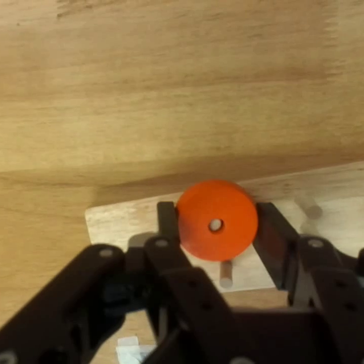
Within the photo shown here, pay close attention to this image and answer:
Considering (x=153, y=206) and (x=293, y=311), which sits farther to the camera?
(x=153, y=206)

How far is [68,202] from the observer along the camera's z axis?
0.207 metres

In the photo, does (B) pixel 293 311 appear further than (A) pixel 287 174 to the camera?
No

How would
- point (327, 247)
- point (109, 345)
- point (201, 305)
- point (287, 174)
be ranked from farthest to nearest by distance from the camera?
point (109, 345)
point (287, 174)
point (327, 247)
point (201, 305)

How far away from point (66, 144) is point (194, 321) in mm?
146

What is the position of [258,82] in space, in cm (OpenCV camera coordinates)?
(3.7, -4.8, 18.4)

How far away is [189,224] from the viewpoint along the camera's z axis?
161 mm

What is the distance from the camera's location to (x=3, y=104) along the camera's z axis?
0.203m

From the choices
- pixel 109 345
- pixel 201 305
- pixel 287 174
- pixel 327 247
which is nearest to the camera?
pixel 201 305

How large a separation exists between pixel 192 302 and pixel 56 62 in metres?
0.157

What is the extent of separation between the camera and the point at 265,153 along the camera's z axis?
0.188 metres

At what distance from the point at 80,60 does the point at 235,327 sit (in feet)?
0.531

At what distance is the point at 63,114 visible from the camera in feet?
0.653

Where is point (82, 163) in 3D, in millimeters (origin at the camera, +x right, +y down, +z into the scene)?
(-55, -11, 202)

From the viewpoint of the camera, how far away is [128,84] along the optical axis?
0.630 feet

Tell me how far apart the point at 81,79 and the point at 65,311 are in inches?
5.46

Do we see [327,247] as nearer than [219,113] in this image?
Yes

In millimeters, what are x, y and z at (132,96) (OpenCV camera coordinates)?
(-26, -45, 193)

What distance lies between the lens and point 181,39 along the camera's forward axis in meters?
0.185

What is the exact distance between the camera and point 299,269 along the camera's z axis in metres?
0.120

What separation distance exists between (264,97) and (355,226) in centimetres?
7.3

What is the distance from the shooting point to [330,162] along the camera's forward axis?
0.185 metres
